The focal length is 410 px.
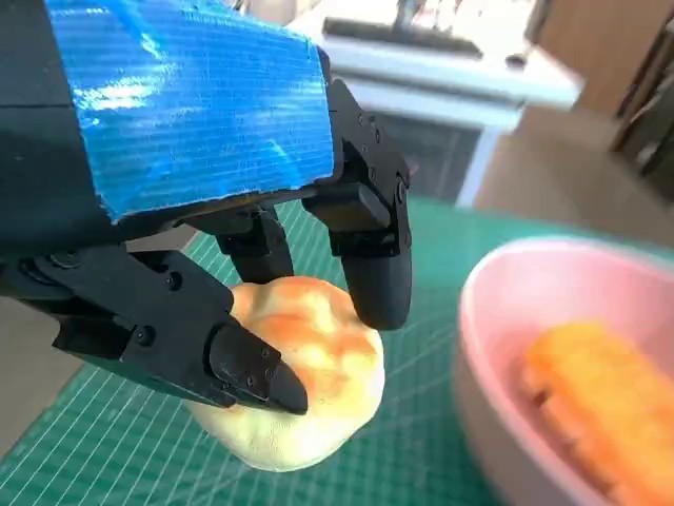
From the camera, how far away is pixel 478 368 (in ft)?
0.553

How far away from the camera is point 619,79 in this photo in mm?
2840

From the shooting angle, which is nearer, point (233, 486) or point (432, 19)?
point (233, 486)

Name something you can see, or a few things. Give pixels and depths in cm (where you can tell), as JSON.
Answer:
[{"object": "bun", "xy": [339, 392]}, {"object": "orange bread", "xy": [590, 390], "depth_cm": 21.9}]

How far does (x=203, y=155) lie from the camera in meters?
0.063

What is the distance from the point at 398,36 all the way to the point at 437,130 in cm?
29.3

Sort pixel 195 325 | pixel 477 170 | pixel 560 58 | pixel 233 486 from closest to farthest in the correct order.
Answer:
pixel 195 325 → pixel 233 486 → pixel 477 170 → pixel 560 58

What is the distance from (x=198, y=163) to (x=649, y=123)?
3.029 meters

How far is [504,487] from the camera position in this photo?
0.563ft

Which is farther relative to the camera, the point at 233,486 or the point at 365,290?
the point at 233,486

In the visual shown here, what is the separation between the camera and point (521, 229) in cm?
46.7

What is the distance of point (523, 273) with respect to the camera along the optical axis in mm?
270

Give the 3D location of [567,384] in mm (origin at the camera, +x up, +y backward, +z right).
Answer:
(-71, -227, 128)

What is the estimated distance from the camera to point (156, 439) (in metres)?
0.223

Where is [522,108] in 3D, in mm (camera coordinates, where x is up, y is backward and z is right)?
(333, -925, 422)

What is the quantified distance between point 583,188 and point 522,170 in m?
0.326

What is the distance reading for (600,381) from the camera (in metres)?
0.220

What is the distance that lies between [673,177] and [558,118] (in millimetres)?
1352
